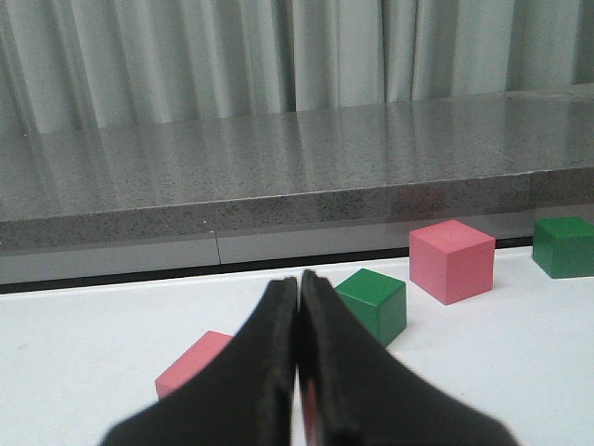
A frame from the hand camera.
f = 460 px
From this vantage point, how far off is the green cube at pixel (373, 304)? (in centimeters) About 38.8cm.
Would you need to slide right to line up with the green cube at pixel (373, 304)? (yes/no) Yes.
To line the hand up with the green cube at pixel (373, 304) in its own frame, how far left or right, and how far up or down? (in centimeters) Right: 6.8cm, then down: 14.4cm.
